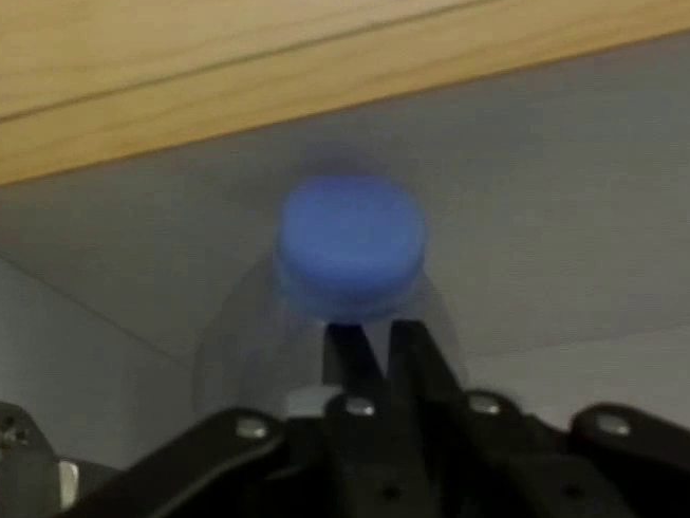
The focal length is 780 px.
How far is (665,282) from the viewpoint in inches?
12.49

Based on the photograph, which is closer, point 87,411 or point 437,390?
point 437,390

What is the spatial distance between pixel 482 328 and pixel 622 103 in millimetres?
182

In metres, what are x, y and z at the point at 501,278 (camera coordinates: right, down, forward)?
(0.053, 0.007, 0.279)

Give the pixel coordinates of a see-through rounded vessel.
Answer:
(240, 349)

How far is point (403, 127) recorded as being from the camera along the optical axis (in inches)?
6.66

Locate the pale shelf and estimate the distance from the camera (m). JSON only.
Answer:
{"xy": [618, 155], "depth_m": 0.200}

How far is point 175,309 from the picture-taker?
0.261 meters

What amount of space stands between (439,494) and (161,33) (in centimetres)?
11.2

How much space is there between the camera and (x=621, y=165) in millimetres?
204

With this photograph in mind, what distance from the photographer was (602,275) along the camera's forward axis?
294 millimetres

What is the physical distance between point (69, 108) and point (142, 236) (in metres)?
0.043

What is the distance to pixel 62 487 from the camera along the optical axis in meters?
0.160

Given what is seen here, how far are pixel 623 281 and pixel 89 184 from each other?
21.1cm

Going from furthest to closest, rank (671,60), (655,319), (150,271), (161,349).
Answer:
(655,319) > (161,349) > (150,271) > (671,60)

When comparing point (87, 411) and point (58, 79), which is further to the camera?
point (87, 411)

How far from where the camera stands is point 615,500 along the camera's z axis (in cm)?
10.0

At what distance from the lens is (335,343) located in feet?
0.532

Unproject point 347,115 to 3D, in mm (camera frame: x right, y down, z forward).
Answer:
(0, -29, 161)
